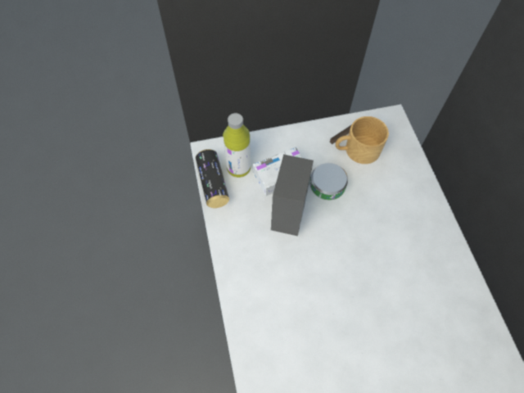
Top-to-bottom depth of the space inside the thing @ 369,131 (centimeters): 7.2
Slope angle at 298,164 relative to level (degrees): 0
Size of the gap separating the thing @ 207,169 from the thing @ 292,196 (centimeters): 10.5
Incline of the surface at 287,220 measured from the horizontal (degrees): 90
